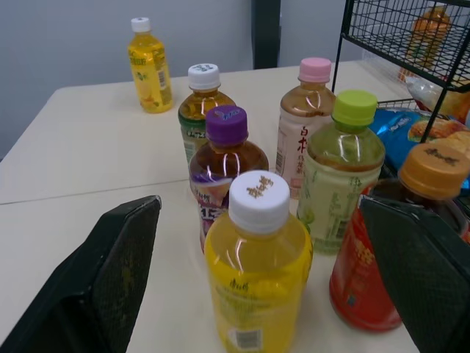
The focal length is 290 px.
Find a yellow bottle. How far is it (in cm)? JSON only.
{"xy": [257, 279], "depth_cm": 14.9}
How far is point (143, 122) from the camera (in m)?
0.516
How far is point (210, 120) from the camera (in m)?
0.200
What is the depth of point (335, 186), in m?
0.230
